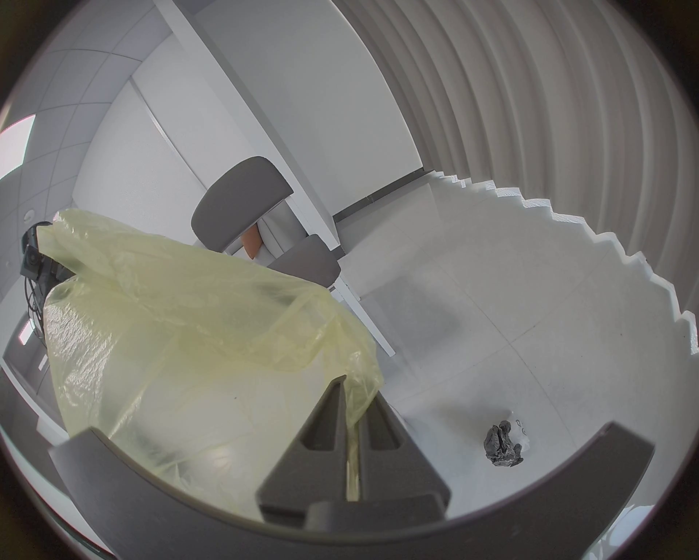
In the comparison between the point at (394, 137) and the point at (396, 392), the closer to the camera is the point at (396, 392).
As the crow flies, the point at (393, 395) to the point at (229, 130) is eighty-eight inches.
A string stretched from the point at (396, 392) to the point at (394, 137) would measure eighty inches.
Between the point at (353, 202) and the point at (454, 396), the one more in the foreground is the point at (454, 396).
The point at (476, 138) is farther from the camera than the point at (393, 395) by thirteen inches.
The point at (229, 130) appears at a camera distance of forty-nine inches.
